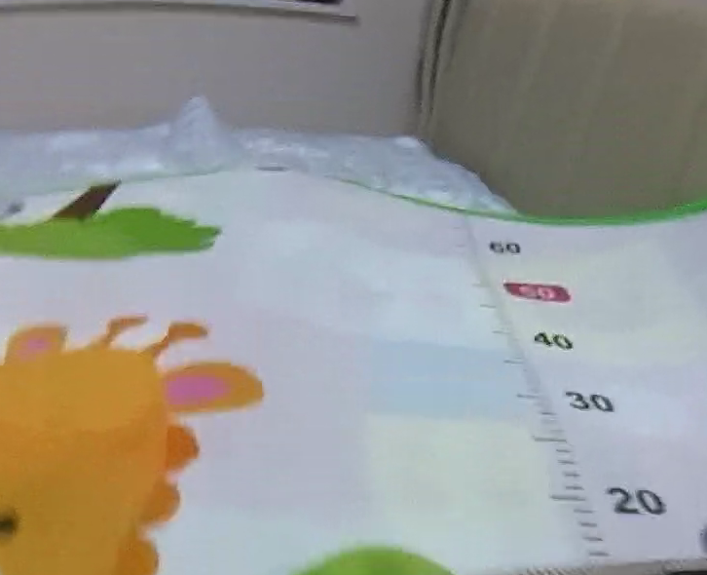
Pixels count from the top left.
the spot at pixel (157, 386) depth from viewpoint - 38.5 cm.
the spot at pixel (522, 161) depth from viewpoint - 103.1 cm.
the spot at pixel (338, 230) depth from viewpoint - 68.9 cm.
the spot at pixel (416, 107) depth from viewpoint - 216.8 cm.
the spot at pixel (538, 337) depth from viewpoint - 53.4 cm.
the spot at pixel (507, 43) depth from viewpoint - 113.0 cm.
